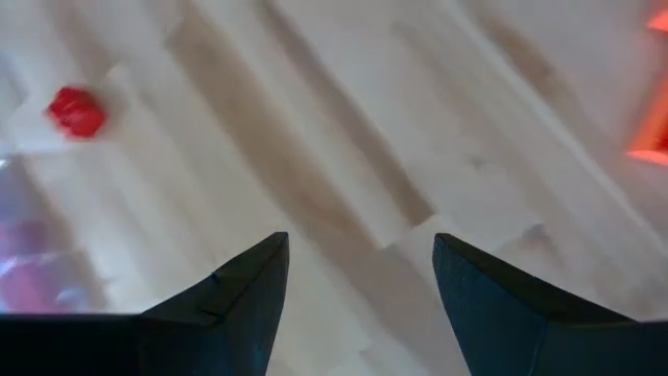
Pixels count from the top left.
Input: Using the camera on the wrist, should the hand be nudged up or down to point right at the orange oblong block seen at (648,149)?
Output: Up.
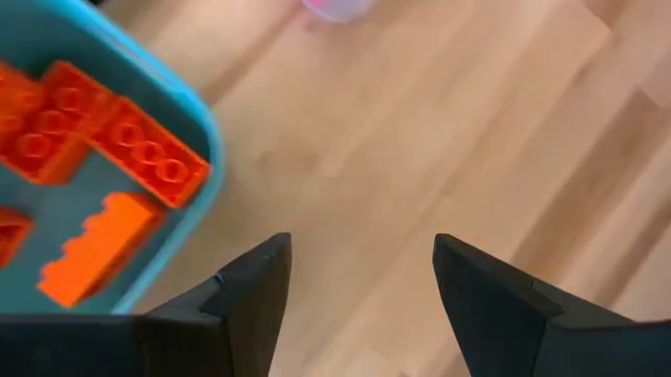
Input: Using the camera on the wrist, should the hand be nudged up or down to point right at the orange oblong block seen at (43,148)?
Output: Up.
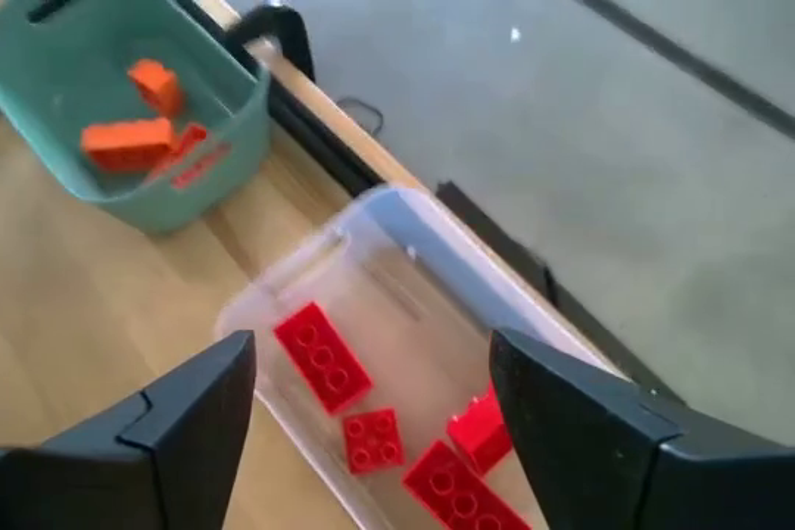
Input: Using the camera on the wrist, should the hand be nudged up or down to point right at the red block seen at (331,370)?
Output: Down.
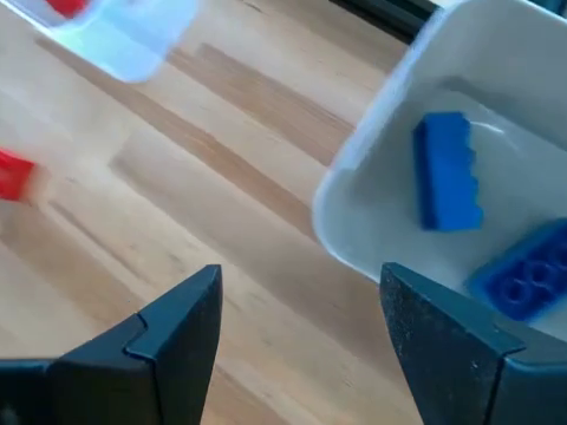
Input: Using the camera on the wrist, should the hand be nudged up or down to point right at the white bin seen at (502,64)?
Output: Up.
